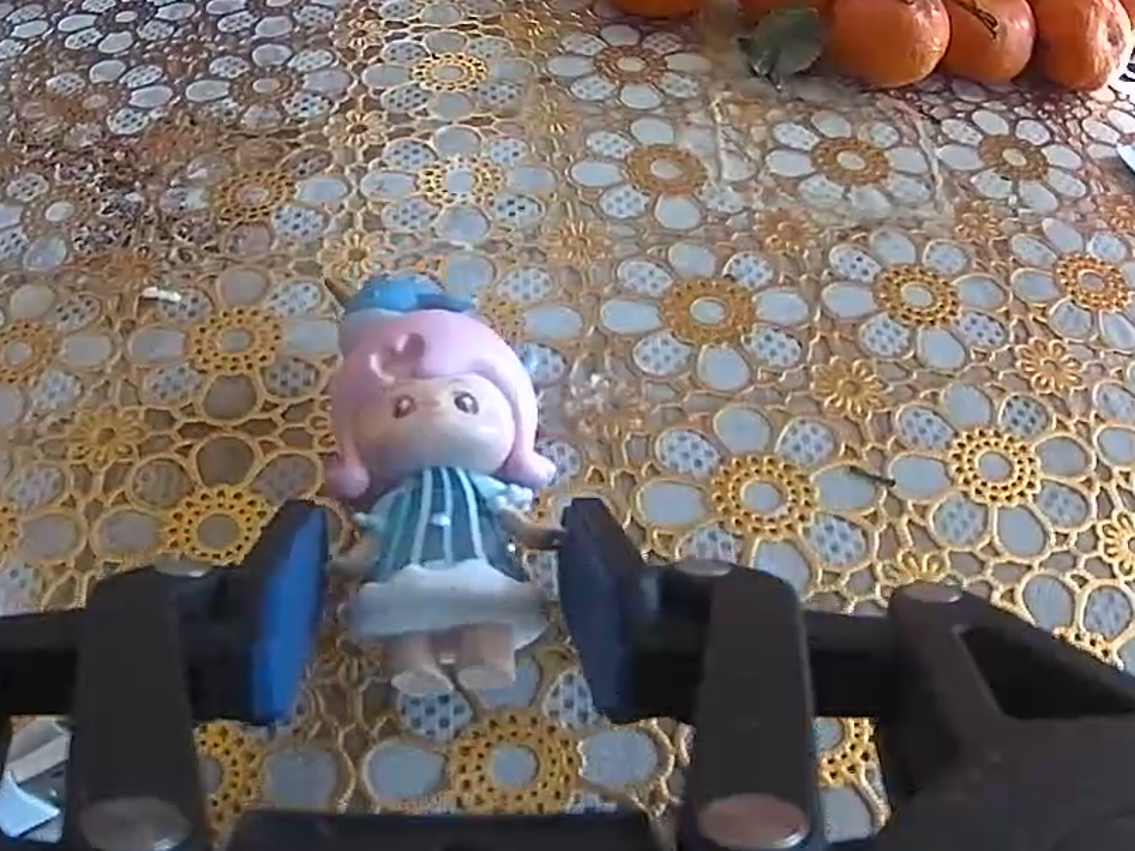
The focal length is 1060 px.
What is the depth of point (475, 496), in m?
0.140
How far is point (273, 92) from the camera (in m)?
0.276
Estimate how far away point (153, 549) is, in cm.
17.7
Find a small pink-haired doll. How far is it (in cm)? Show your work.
Location: (442, 469)
Endpoints: (332, 488), (538, 488)
Size in the image = 538 - 332 = 206 px
Actual size ≈ 3.0 cm
Depth = focal length · actual size / size in the image = 1060 · 3.0 / 206 = 15.4 cm
